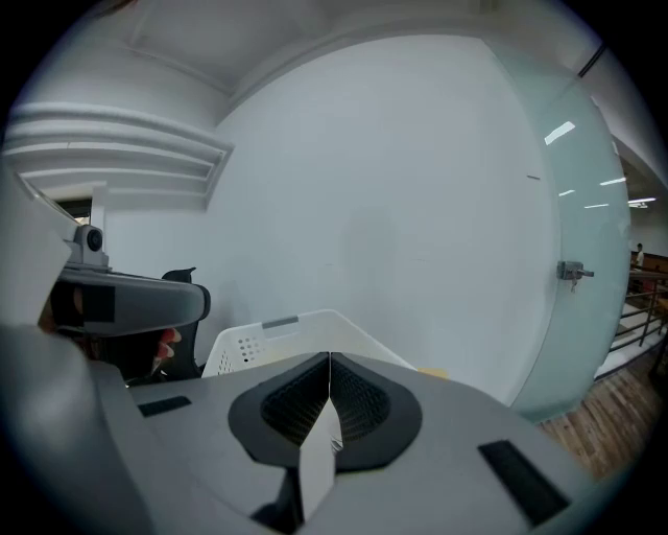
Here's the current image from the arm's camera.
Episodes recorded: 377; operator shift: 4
I'm trying to tell which is farther from the camera, the spot at pixel [224, 216] or the basket located at [275, 336]. The spot at pixel [224, 216].
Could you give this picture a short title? Gripper facing a blank wall
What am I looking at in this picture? It's a wide-angle view from a grey and black gripper in a room, with a plastic basket in front of a plain wall and a glass door standing to the right.
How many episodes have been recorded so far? So far, 377 episodes have been recorded.
I'd like the distance from the camera to the spot at pixel [363, 292]. Answer in centimeters. 76 centimeters.
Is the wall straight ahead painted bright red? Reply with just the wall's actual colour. White
